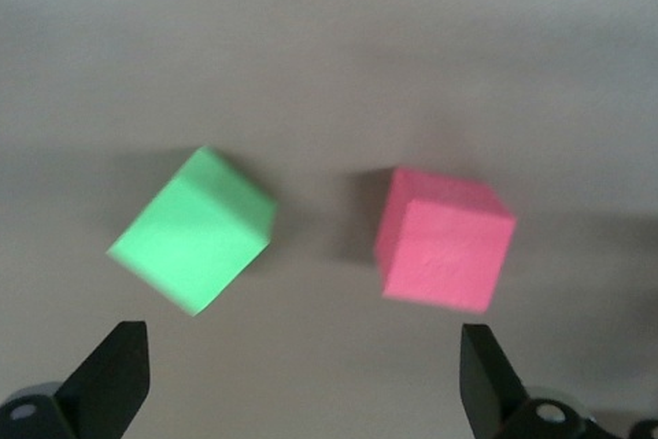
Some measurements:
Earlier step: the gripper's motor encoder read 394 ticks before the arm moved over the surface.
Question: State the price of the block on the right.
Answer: Can't tell from a photo.

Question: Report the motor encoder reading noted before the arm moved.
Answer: The motor encoder read 394 ticks.

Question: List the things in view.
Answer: A green block, a pink block and two black gripper fingers are in view over a plain grey surface.

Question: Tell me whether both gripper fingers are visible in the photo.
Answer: Yes, both gripper fingers are visible.

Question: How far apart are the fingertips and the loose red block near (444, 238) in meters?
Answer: 0.149 m

